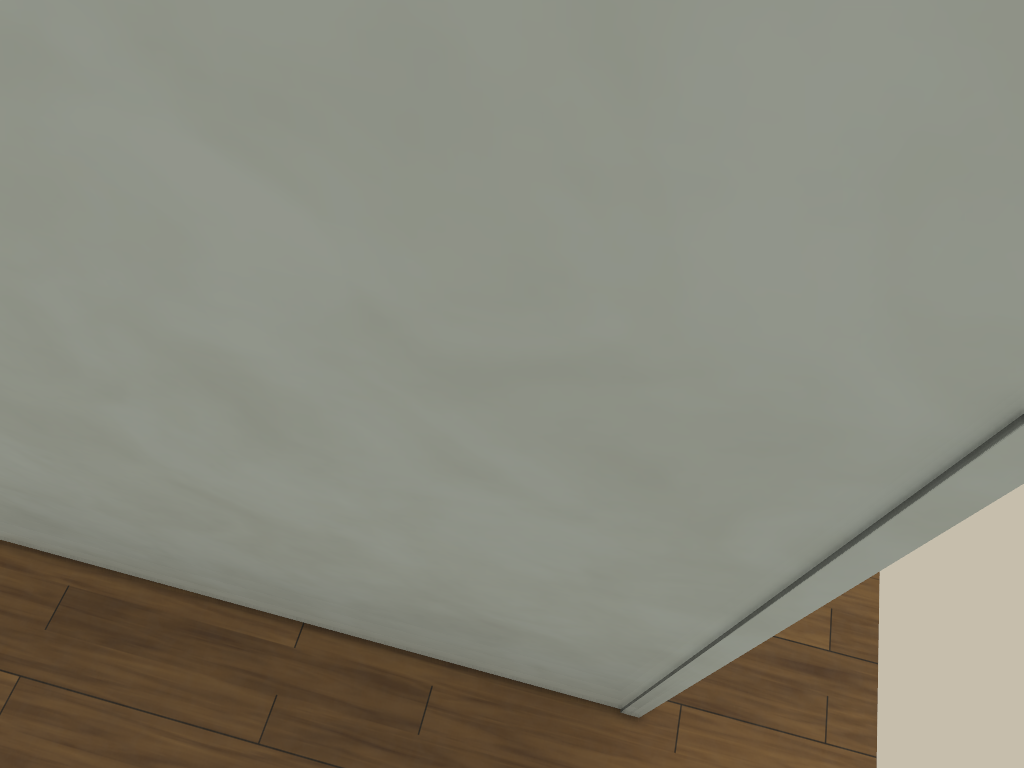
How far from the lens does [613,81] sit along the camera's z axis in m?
0.490

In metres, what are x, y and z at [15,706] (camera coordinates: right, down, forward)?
(-1.464, 0.951, 2.315)

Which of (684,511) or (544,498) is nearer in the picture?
(684,511)

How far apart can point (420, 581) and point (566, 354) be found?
103.7 cm

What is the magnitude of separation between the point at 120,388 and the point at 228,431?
162mm

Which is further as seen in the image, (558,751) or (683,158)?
(558,751)

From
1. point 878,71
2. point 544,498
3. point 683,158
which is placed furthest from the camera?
point 544,498

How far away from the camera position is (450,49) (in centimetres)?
50.0

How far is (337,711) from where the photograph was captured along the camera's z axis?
2.356 metres

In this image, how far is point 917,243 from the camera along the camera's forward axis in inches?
21.32

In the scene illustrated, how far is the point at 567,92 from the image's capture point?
506mm

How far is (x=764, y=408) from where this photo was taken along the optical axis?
2.516ft

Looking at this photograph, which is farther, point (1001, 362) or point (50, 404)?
point (50, 404)

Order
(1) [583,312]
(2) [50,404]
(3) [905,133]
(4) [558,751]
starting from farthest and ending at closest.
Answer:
(4) [558,751] > (2) [50,404] > (1) [583,312] > (3) [905,133]

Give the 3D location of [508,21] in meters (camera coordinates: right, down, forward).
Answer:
(-0.002, -0.218, 0.473)

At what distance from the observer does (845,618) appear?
257.5 centimetres

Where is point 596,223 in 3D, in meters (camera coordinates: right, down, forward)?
(0.065, -0.123, 0.603)

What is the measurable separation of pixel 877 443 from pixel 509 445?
1.378 feet

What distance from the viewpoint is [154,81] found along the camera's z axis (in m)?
0.590

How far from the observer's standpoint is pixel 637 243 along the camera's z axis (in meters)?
0.611

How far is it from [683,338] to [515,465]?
15.37 inches

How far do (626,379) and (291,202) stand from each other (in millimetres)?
356

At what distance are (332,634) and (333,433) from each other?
1.580 metres
